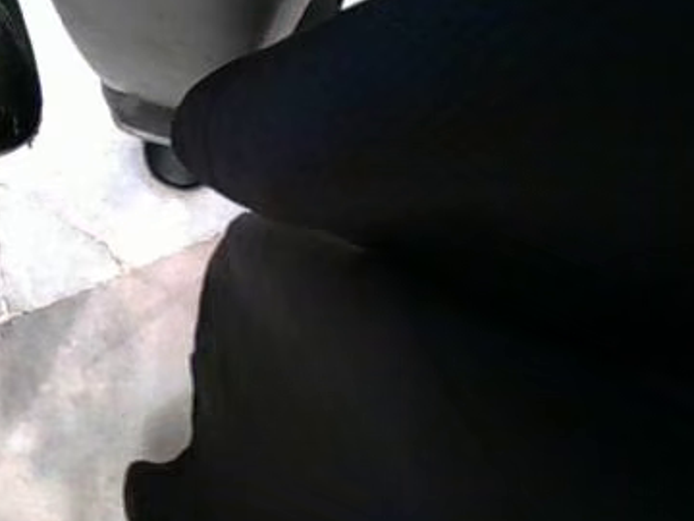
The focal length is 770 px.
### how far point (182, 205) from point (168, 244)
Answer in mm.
Roughly 31mm.

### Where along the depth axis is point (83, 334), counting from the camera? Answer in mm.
Roughly 559mm.

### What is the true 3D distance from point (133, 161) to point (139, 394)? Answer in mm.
Roughly 176mm.

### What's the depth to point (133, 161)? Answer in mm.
Roughly 567mm.

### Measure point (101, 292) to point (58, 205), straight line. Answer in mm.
Roughly 73mm.

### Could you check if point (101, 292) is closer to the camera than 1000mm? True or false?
True.

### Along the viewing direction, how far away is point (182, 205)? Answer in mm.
Roughly 572mm.

